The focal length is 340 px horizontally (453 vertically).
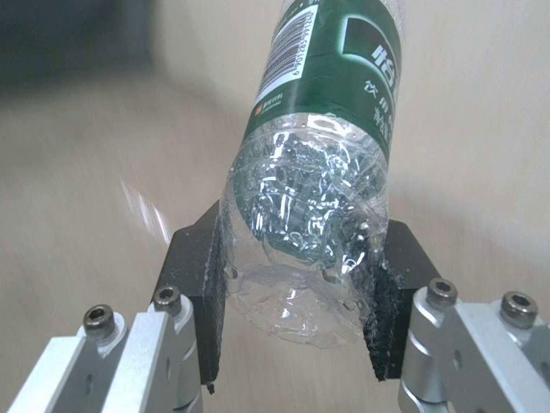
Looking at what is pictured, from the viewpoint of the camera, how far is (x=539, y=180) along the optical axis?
53.2cm

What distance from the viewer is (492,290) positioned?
0.463 m

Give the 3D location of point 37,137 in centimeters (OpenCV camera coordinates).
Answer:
(-38.0, -8.3, 52.0)

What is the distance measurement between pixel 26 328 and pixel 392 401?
0.330 meters

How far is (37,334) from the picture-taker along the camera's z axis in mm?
279

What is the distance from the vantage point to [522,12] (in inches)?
19.47

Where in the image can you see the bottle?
(316, 178)

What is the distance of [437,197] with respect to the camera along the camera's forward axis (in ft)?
2.005

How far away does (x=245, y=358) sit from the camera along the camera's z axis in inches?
12.06

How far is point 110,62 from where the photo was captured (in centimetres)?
80.7

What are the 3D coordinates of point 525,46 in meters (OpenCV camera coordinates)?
(0.350, -0.168, 0.502)

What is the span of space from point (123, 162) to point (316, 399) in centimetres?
39.8

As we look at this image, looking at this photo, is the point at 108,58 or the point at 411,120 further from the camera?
the point at 108,58

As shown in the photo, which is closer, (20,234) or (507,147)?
(20,234)

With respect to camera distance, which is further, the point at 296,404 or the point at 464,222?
the point at 464,222

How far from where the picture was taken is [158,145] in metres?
0.580

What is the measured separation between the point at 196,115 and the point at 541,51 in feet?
1.879

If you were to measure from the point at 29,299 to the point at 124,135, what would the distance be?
0.321m
